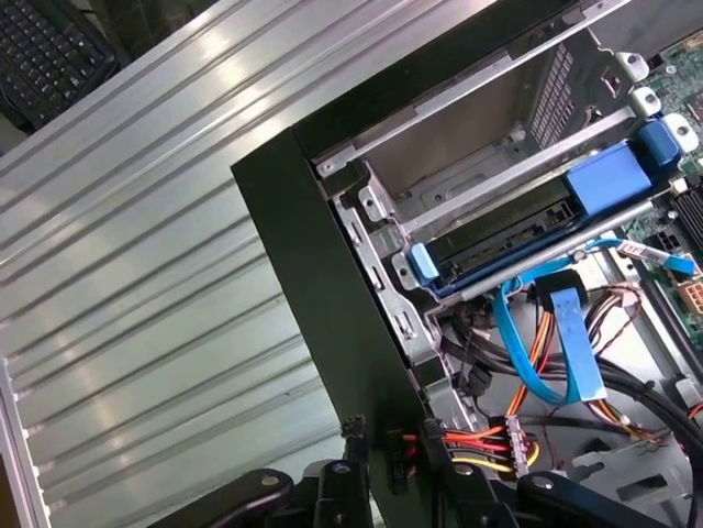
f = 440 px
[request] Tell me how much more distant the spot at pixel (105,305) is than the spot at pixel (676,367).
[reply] approximately 13.8 centimetres
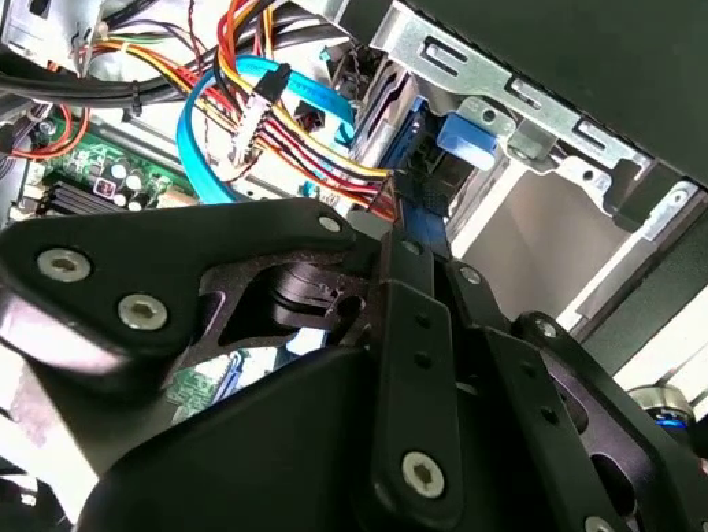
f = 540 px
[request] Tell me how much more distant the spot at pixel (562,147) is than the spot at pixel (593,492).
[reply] approximately 8.3 centimetres
